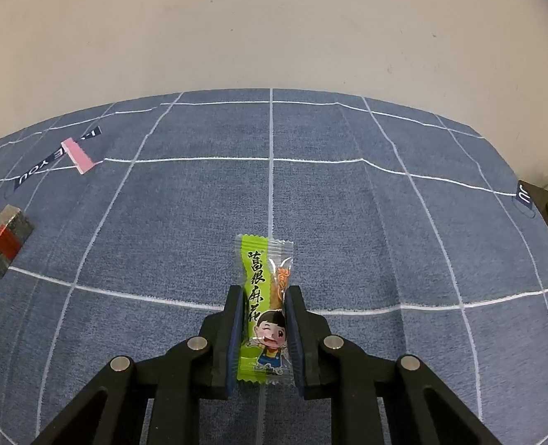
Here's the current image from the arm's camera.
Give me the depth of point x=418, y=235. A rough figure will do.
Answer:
6 in
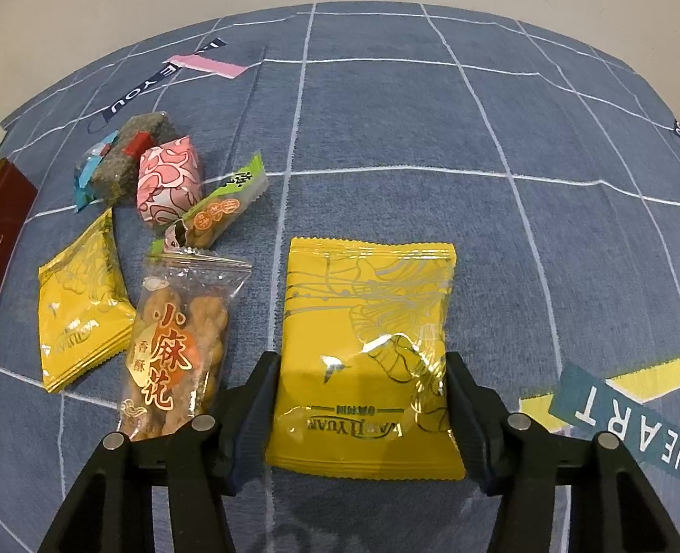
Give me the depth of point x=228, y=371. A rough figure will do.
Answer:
5 in
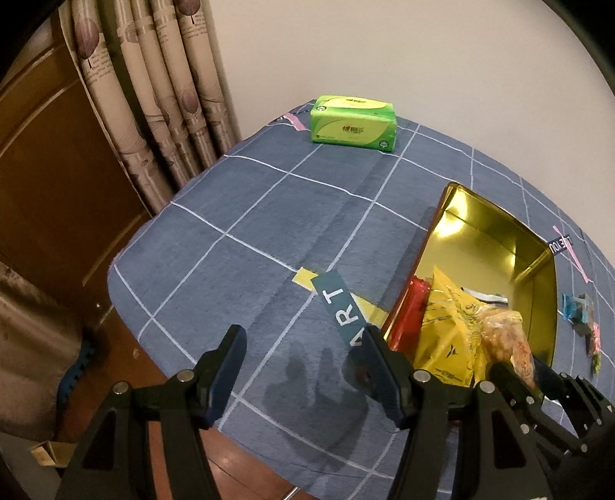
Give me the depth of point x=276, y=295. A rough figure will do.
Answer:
8 in
